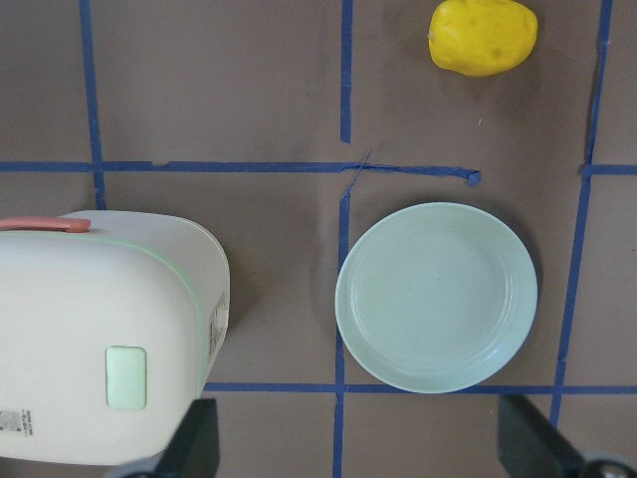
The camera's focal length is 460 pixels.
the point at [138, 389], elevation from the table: 0.183 m
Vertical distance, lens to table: 0.455 m
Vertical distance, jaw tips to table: 0.312 m
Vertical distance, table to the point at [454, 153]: 0.000 m
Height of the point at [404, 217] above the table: 0.018 m
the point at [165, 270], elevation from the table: 0.159 m
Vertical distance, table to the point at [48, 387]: 0.185 m
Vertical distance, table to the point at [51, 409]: 0.185 m
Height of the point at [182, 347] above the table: 0.172 m
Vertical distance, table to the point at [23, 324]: 0.185 m
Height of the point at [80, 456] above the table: 0.183 m
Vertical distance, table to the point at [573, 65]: 0.000 m
